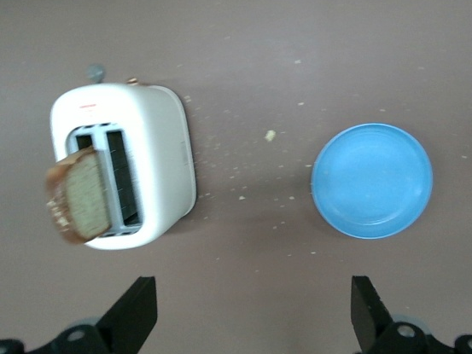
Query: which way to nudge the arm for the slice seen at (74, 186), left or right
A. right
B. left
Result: B. left
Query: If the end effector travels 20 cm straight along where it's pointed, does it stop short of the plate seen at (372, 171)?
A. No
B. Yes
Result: B. Yes
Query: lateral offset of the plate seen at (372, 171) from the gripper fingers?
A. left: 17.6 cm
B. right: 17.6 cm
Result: B. right: 17.6 cm
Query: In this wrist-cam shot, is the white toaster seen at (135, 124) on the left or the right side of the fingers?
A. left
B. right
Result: A. left
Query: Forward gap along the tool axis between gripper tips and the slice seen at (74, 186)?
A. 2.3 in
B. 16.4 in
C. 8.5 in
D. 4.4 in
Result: C. 8.5 in
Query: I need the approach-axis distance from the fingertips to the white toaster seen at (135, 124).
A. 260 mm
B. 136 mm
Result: A. 260 mm
